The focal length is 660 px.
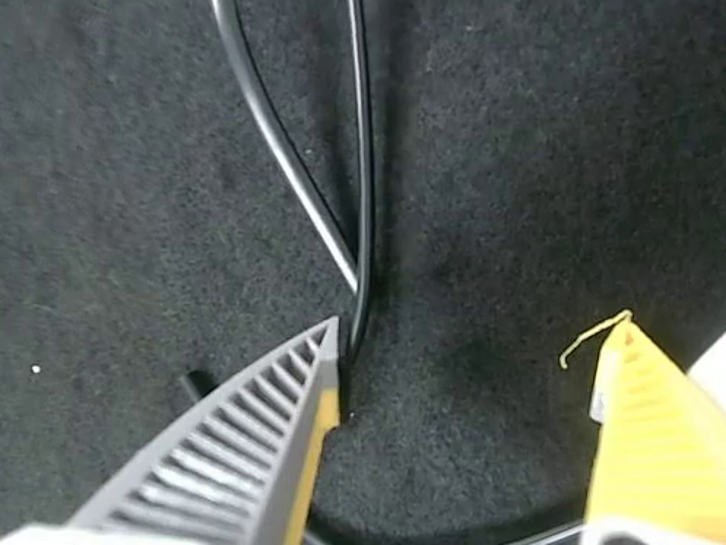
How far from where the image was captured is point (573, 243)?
12.9 centimetres

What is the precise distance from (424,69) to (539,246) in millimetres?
45

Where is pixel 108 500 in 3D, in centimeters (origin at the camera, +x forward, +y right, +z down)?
(8.6, -3.2, 2.9)

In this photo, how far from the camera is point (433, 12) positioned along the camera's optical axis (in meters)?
0.139

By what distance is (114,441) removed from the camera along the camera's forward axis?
18.3cm

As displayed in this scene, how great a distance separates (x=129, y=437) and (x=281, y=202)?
0.077m

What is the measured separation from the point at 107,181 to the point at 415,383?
0.100m

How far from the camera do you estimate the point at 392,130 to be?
0.473ft

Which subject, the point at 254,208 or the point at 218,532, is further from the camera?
the point at 254,208

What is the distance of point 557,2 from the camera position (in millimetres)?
128

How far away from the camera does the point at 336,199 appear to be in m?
0.151

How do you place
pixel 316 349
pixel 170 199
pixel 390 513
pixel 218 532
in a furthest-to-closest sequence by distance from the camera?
pixel 170 199
pixel 390 513
pixel 316 349
pixel 218 532

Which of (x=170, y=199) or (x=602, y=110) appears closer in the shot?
(x=602, y=110)

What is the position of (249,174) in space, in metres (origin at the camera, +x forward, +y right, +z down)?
(0.161, -0.028, -0.024)

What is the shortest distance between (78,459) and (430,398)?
4.19 inches

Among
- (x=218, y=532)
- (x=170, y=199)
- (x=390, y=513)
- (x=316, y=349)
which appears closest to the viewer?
(x=218, y=532)

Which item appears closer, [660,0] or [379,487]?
[660,0]

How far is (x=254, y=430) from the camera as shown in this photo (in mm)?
99

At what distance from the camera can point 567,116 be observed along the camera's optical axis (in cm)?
12.8

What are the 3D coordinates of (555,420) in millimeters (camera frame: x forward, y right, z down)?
(132, 39, 30)

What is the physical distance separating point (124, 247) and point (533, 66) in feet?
0.374

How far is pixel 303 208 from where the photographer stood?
0.508 ft

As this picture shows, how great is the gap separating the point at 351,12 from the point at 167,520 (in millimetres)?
108
